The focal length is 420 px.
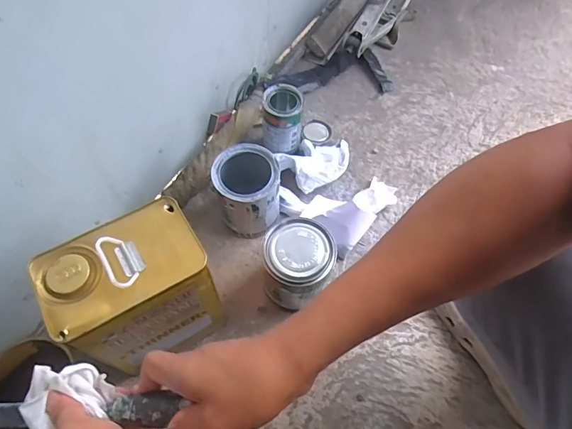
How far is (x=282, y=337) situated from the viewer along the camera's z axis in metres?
0.273

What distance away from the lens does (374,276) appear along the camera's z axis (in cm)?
26.5

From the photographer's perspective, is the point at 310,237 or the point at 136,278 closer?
the point at 136,278

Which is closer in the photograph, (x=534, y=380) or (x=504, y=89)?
(x=534, y=380)

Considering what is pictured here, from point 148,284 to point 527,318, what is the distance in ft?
1.151

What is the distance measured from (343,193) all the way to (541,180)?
0.550 meters

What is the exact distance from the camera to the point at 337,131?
33.68 inches

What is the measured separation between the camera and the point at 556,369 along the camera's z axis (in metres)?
0.347

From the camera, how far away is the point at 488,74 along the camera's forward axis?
96.5 cm

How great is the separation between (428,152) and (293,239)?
405mm

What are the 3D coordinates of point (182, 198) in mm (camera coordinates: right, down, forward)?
(-183, -28, 732)

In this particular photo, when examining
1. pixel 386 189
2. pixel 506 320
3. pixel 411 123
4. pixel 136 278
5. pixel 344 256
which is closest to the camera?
pixel 506 320

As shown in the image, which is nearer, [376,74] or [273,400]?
[273,400]

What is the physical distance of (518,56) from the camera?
0.991 metres

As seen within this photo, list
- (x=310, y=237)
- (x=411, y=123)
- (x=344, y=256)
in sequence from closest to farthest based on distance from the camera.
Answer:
(x=310, y=237) < (x=344, y=256) < (x=411, y=123)

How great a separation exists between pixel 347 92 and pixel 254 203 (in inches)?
16.60

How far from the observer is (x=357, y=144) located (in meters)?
0.841

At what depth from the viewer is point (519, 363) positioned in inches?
14.37

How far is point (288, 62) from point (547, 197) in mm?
759

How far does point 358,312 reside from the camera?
0.266 m

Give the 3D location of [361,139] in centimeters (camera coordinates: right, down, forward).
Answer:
(15.3, -15.3, 84.8)

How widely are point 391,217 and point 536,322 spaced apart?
44.0 cm

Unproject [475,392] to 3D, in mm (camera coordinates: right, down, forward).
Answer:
(285, 268, 628)
